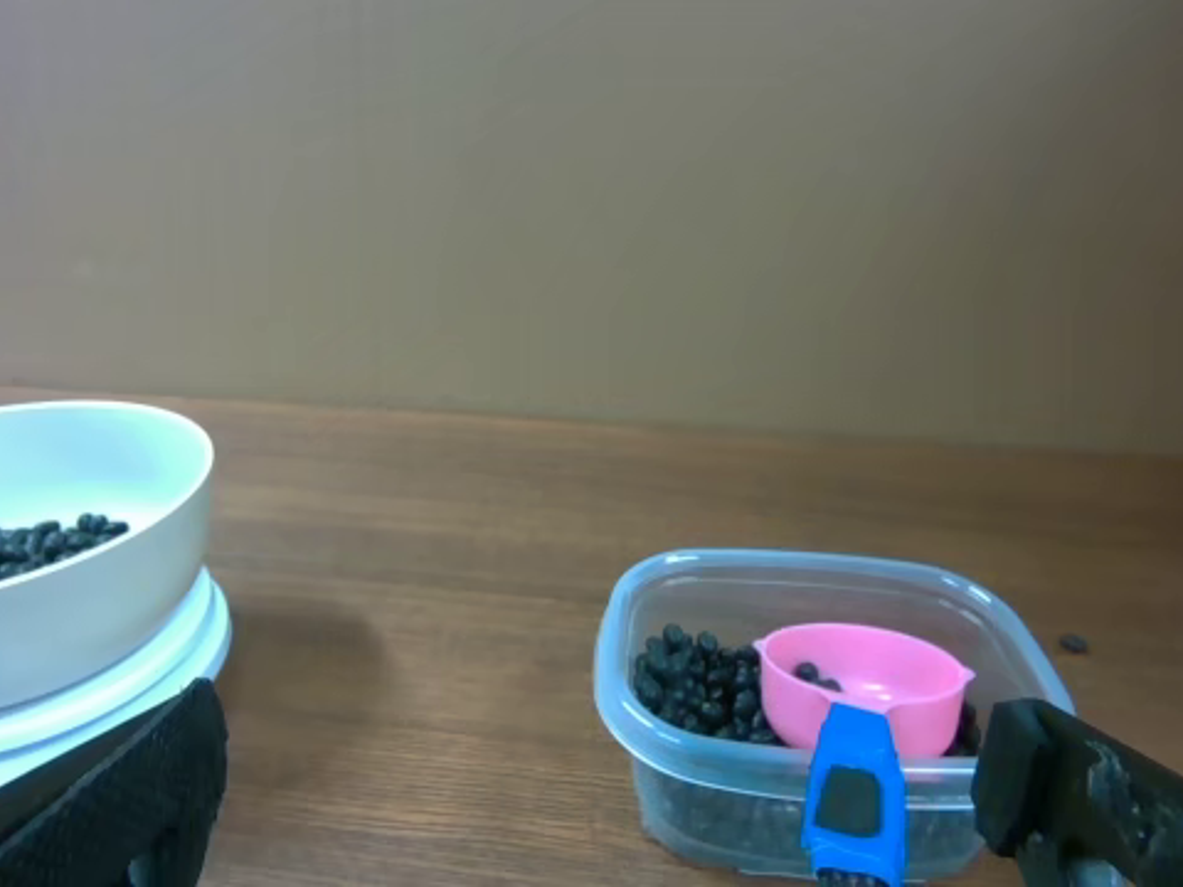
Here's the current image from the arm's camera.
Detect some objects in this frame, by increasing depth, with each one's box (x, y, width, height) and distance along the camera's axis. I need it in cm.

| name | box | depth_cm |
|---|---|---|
| clear plastic container | [594, 549, 478, 331] | 26.1 |
| pink measuring cup | [754, 623, 220, 133] | 31.7 |

